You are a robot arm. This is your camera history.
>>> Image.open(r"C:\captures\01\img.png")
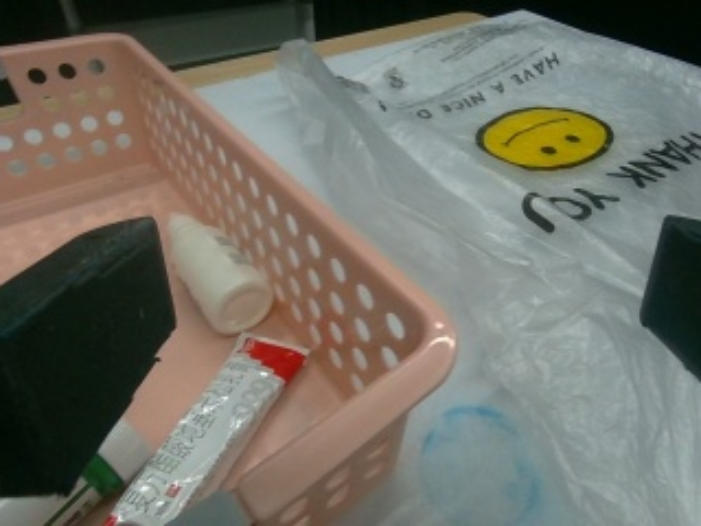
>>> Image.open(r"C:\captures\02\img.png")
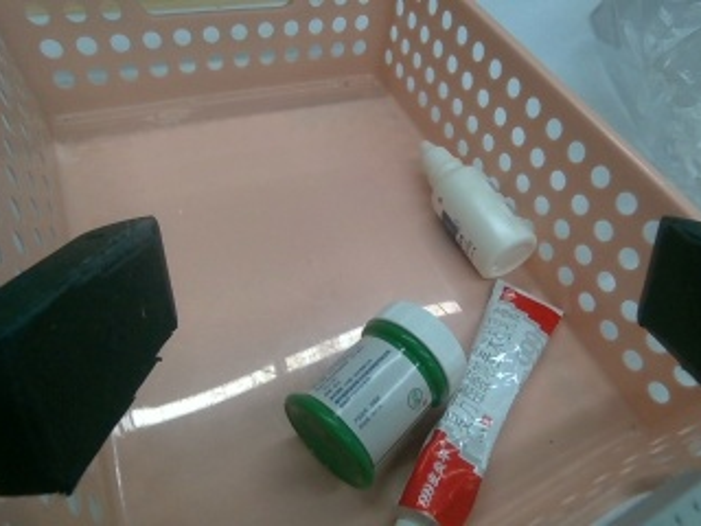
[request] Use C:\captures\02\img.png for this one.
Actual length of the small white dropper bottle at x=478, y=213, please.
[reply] 84mm.
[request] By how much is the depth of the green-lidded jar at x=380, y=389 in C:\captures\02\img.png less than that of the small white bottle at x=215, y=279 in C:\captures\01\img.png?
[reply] 53mm.
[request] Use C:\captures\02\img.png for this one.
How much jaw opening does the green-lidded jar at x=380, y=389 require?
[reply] 34mm.
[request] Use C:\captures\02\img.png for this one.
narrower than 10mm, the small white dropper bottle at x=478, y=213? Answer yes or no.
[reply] No.
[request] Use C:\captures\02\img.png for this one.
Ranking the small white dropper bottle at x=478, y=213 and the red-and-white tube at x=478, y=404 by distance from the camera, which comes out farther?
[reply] The small white dropper bottle.
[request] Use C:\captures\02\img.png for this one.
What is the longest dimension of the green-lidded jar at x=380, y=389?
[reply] 65mm.
